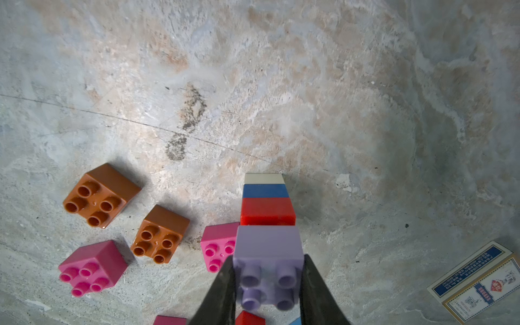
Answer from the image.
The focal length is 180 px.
The lilac lego brick at column 268, row 257 is approximately 1.2 inches in width.
The pink brick at column 93, row 269 appears at a camera distance of 5.7 inches.
The camera is separated from the blue brick at column 253, row 190 by 5.2 inches.
